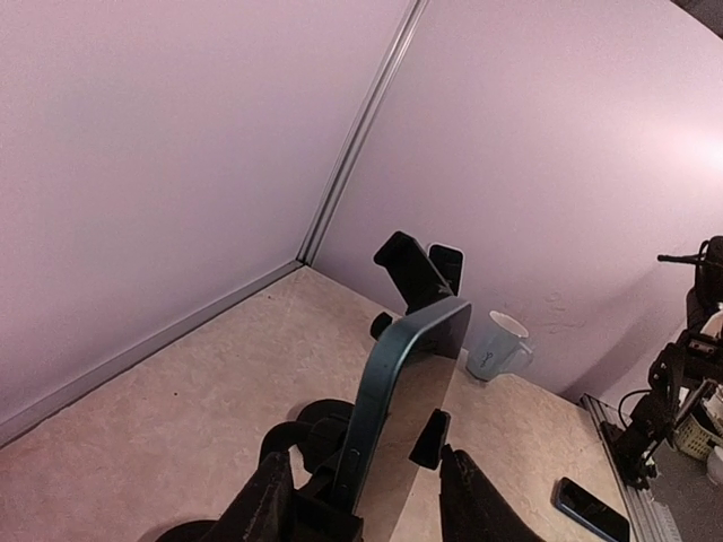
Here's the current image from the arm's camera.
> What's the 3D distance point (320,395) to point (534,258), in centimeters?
54.5 centimeters
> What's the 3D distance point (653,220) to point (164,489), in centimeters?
93.7 centimeters
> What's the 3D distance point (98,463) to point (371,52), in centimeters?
74.0 centimeters
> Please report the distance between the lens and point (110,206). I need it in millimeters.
297 millimeters
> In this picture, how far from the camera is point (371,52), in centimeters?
66.8 centimeters
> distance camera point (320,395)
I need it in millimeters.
476 millimeters
